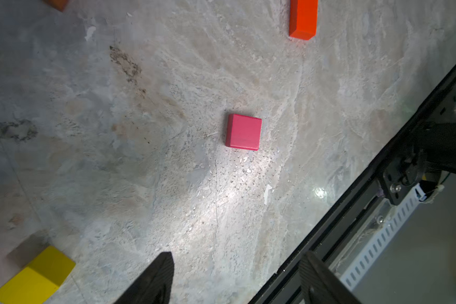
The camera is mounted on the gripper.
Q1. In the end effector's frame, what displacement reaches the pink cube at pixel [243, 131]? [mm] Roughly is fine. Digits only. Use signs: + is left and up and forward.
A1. [-8, +35, +97]

